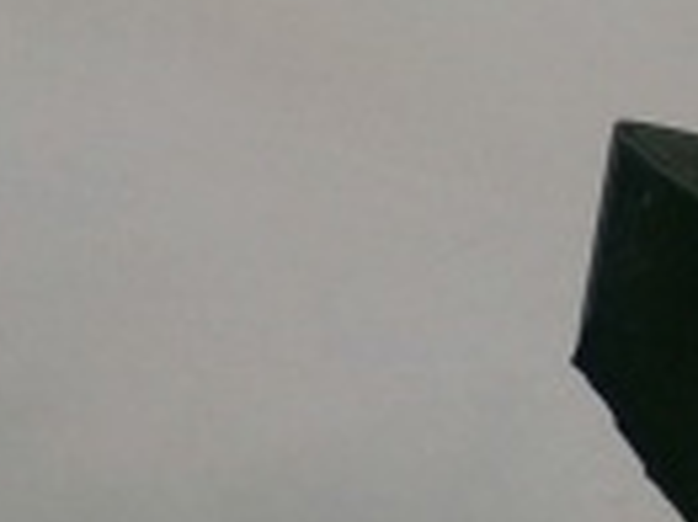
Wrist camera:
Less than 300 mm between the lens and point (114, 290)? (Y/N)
Y.
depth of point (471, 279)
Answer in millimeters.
208 mm.
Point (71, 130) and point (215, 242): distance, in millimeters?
37 mm.
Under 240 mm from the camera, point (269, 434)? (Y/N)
Y.
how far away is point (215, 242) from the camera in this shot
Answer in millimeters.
198 mm.
